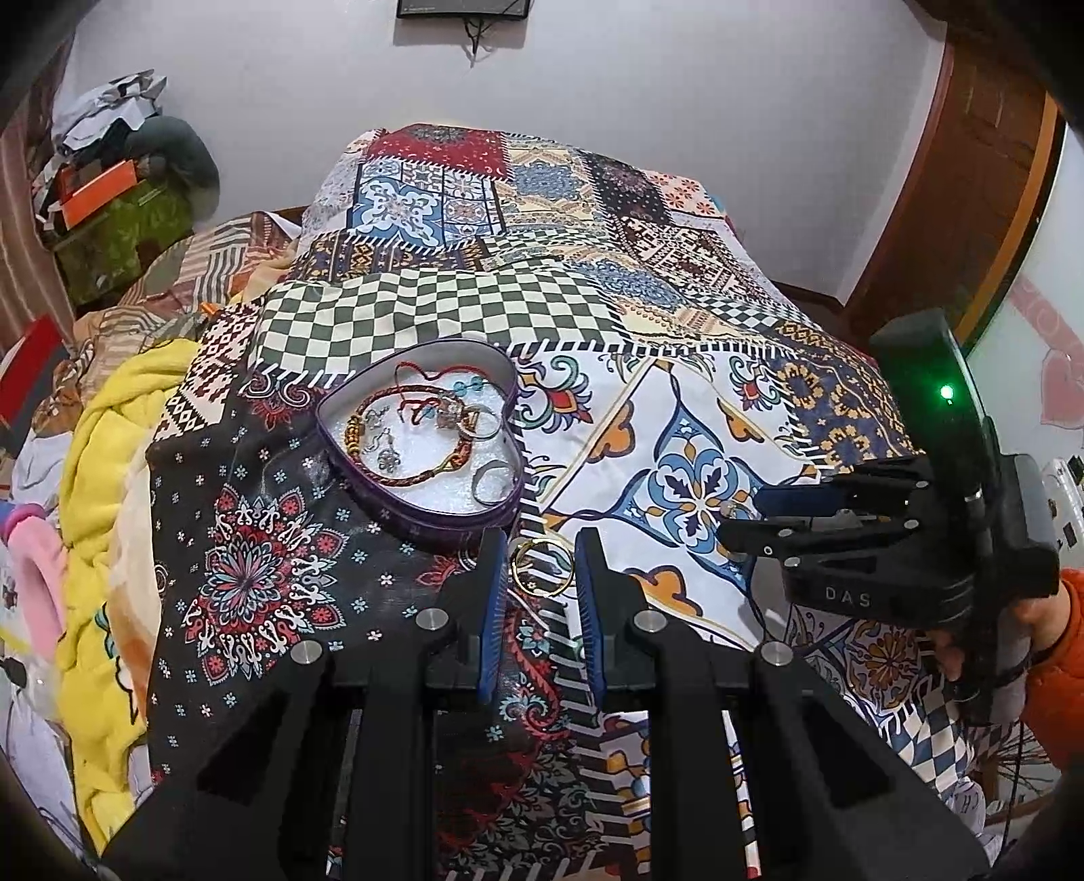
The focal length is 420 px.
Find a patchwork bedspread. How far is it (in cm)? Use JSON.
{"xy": [473, 304], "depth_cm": 26.3}
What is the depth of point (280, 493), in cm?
17.5
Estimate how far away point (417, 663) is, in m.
0.07
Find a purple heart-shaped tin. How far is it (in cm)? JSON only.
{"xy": [419, 518], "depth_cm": 16.0}
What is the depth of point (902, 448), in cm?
21.9
